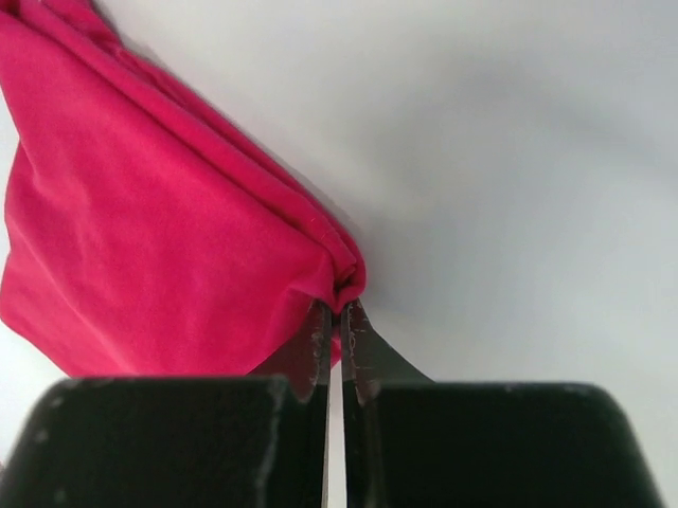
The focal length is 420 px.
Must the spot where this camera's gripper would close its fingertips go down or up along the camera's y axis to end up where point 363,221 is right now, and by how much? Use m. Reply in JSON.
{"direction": "up", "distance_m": 0.028}

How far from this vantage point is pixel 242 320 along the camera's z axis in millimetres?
173

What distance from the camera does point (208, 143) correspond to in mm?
157

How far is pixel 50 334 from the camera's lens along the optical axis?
0.849 feet

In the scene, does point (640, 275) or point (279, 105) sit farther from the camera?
point (279, 105)

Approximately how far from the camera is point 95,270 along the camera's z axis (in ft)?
0.654

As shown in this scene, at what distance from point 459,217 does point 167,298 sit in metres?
0.133

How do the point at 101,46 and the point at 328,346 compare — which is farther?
the point at 101,46

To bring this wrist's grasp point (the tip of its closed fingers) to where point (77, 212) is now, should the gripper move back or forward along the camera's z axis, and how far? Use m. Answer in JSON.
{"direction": "forward", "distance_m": 0.045}

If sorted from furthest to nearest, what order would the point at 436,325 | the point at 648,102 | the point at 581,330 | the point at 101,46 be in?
1. the point at 101,46
2. the point at 436,325
3. the point at 581,330
4. the point at 648,102

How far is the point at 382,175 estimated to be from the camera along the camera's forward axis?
0.131m

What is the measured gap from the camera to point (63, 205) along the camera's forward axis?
19.9 cm

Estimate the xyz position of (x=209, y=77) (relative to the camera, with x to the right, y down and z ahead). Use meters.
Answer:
(-0.047, -0.064, 0.153)

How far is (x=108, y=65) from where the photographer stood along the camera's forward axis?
16.3 cm

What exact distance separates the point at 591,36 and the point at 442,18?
0.036 meters

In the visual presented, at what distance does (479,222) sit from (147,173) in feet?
0.429

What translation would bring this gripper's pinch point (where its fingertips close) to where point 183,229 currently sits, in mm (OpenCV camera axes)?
(-62, -27, 22)

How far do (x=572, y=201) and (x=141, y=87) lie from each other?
156 millimetres

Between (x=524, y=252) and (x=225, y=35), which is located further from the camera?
(x=225, y=35)

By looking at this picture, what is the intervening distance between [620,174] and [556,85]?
0.027 metres

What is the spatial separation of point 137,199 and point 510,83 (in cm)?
15.0

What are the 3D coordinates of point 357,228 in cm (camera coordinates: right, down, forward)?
(0.7, -0.8, 14.2)

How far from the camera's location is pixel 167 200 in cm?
17.0

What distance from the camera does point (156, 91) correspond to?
0.528 feet

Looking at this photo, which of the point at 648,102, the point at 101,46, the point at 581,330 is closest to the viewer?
the point at 648,102

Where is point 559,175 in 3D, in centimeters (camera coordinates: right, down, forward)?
(5.8, -2.0, 10.7)

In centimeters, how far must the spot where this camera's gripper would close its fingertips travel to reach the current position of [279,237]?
3.0
